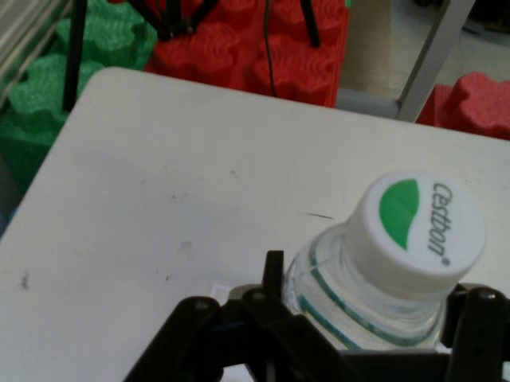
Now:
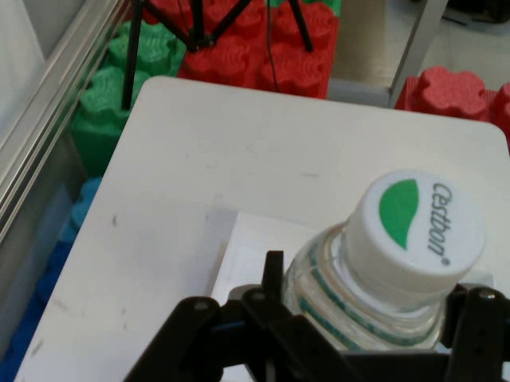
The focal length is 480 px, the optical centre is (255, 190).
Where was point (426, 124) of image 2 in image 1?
[479, 146]
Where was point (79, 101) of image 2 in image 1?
[7, 98]
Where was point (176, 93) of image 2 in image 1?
[137, 90]
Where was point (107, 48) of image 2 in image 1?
[55, 31]
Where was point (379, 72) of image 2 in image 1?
[385, 80]
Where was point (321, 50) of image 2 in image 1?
[330, 46]
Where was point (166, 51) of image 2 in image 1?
[130, 37]
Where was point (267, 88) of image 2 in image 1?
[260, 91]
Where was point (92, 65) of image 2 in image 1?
[29, 51]
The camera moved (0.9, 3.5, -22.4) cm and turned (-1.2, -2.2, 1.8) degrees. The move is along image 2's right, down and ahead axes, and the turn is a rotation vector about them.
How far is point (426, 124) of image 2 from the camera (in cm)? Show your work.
Match in image 1: (479, 146)
Lens distortion: small
With the camera's turn undone = (479, 146) rotated by (1.2, 2.2, -1.8) degrees = (501, 127)
Shift in x = 501 − 426 = 75 px
Pixels from centre = 501 − 255 = 246 px
Depth = (focal length × move right − pixels from centre × move ahead) ÷ shift = (480 × 0.9 − 246 × (-22.4)) ÷ 75 = (432 − (-5510.4)) ÷ 75 = 5942.4 ÷ 75 = 79.2 cm
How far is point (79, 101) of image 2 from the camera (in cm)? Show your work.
Match in image 1: (7, 98)
Lens distortion: small
With the camera's turn undone = (7, 98) rotated by (1.2, 2.2, -1.8) degrees = (26, 97)
Shift in x = 26 − 79 = -53 px
Pixels from centre = 26 − 255 = -229 px
Depth = (focal length × move right − pixels from centre × move ahead) ÷ shift = (480 × 0.9 − (-229) × (-22.4)) ÷ (-53) = (432 − 5129.6) ÷ (-53) = -4697.6 ÷ (-53) = 88.6 cm
